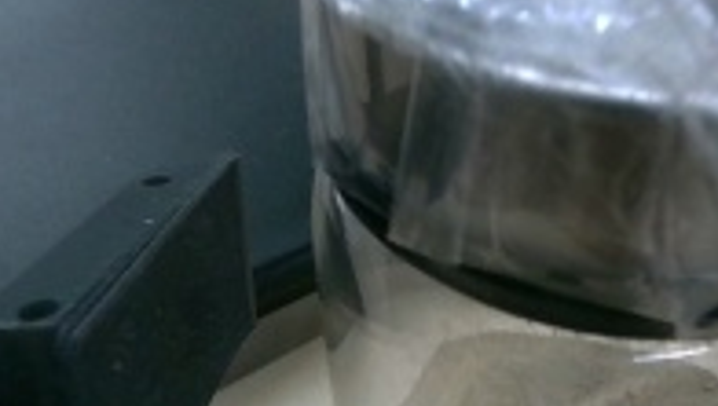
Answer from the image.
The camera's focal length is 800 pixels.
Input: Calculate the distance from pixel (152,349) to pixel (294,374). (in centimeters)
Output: roughly 8.6 centimeters
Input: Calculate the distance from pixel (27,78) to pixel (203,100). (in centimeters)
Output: roughly 4.7 centimeters
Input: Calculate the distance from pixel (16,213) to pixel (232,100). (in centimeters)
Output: roughly 5.6 centimeters
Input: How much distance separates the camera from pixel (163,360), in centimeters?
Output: roughly 7.9 centimeters
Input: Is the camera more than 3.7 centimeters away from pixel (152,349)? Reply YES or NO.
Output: YES
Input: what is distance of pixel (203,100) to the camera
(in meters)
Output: roughly 0.211 meters
